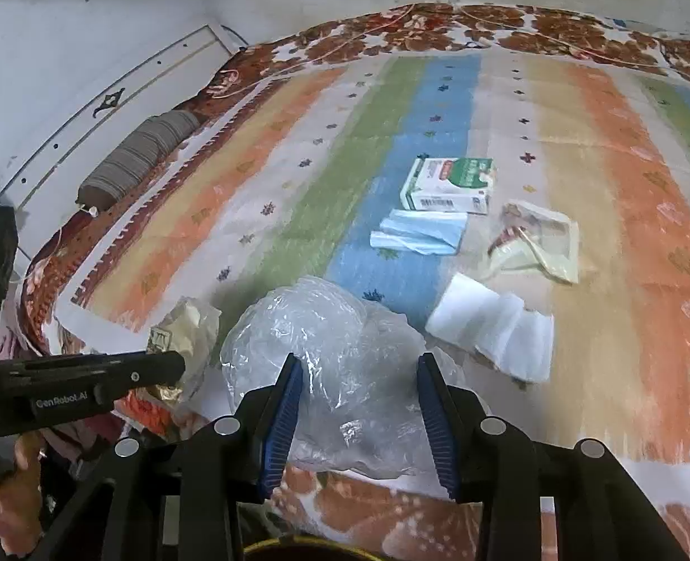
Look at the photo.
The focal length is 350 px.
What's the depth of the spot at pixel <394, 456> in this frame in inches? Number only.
4.8

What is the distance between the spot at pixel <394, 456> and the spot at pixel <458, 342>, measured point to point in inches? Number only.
6.3

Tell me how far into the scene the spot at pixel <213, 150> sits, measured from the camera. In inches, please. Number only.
27.1

